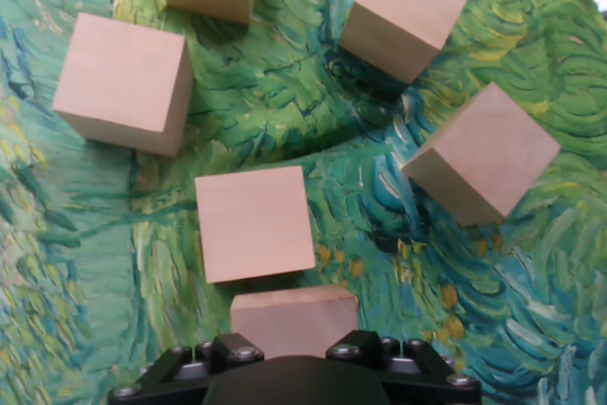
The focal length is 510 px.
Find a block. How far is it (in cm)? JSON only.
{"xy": [483, 158], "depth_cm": 29.8}
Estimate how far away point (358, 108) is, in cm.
34.4
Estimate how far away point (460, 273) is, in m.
0.35
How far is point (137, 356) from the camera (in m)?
0.31
